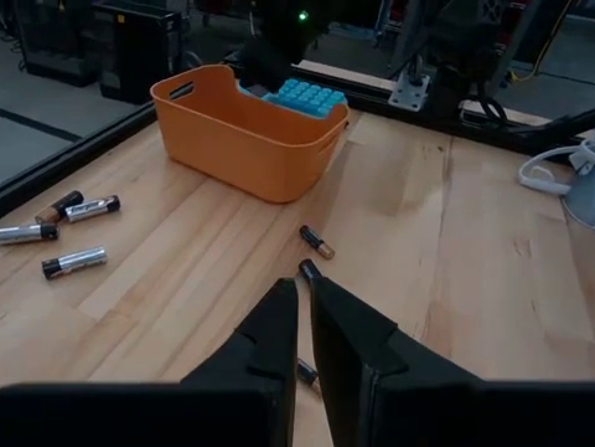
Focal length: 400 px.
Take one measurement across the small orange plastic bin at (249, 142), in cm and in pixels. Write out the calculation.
Actual size: about 19.9 cm
Opposite edges: (155, 102), (329, 160)
Apparent size = sqrt((329 - 155)^2 + (160 - 102)^2) = 183 px
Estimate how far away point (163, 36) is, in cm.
217.2
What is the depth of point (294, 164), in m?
0.40
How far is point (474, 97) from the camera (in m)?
0.60
